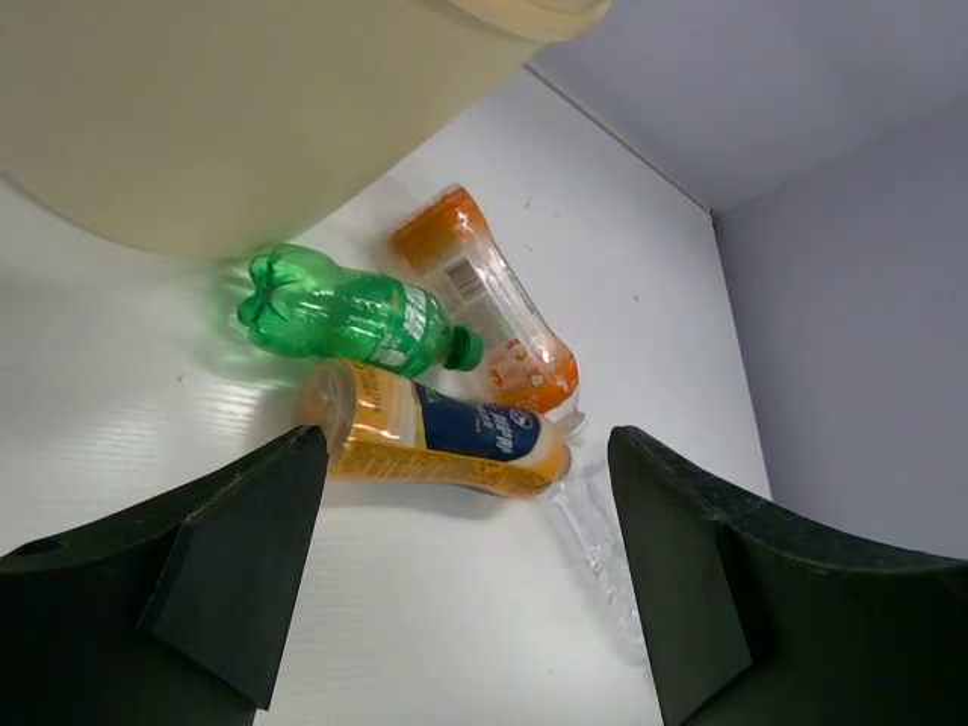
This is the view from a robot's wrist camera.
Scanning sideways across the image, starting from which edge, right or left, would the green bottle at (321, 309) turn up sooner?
Left
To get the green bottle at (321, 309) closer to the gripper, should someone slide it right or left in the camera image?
Right
